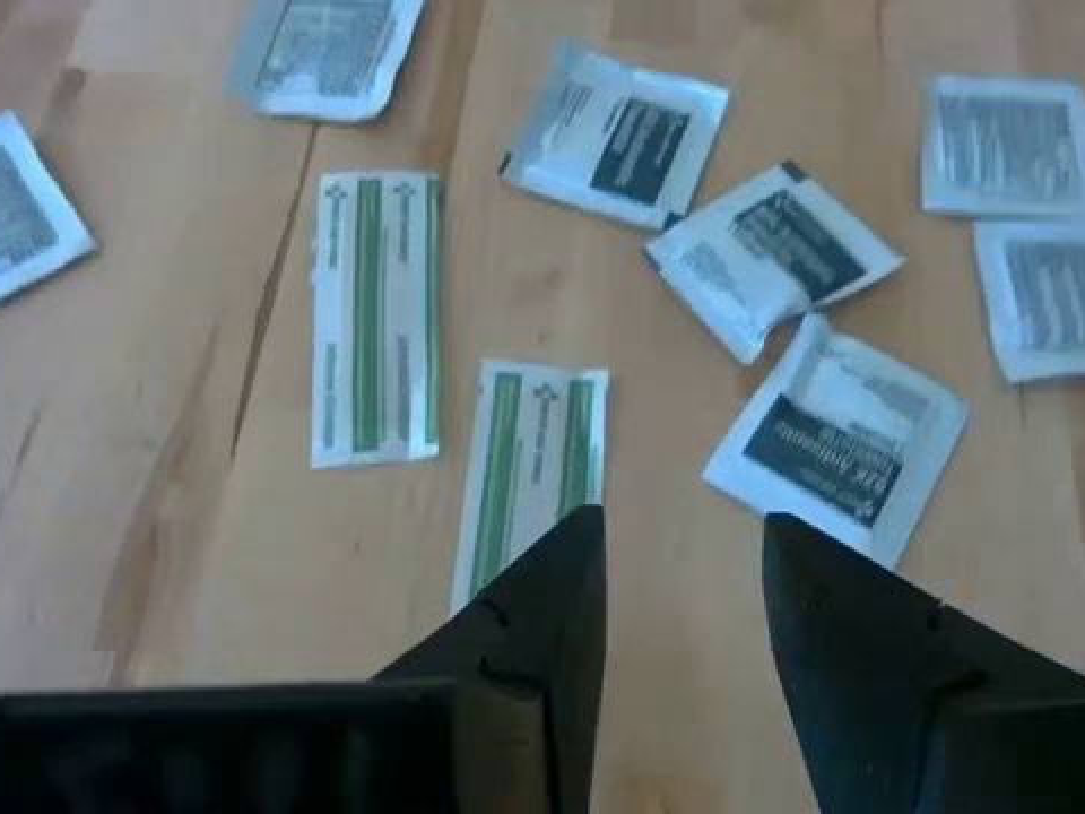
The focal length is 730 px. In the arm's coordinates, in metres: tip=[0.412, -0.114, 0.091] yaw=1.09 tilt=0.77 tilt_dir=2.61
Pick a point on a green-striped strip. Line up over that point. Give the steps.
Green-striped strip: at (371, 263)
Going straight down, the gripper lands at: (655, 618)
Offset right in the picture ≈ -0.080 m
Offset up in the picture ≈ 0.097 m
Picture right, in the arm's axes = (cos(yaw), sin(yaw)) = (cos(1.09), sin(1.09)) = (0.462, 0.887)
Picture up, in the arm's axes = (-sin(yaw), cos(yaw)) = (-0.887, 0.462)
Move = offset right * picture right + offset up * picture up = -0.080 * (0.462, 0.887) + 0.097 * (-0.887, 0.462) = (-0.123, -0.026) m
Goal = tip + move = (0.412, -0.114) + (-0.123, -0.026) = (0.289, -0.140) m
Distance to move = sqrt((-0.123)^2 + (-0.026)^2) = 0.126 m
Lined up before the move (within 0.02 m)? 0.126 >= 0.02, so no
